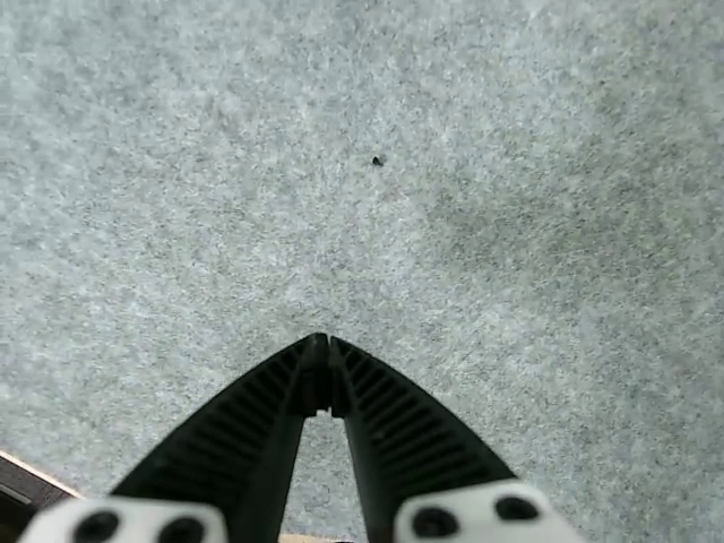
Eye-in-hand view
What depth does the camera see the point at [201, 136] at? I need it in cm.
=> The depth is 17.3 cm.
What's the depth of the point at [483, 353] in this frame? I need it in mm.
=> The depth is 213 mm.
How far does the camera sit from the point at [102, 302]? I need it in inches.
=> Estimated at 7.9 in.
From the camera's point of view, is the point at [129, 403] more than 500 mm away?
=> no
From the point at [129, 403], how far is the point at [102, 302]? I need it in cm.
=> Approximately 5.0 cm.
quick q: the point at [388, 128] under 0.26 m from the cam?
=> yes
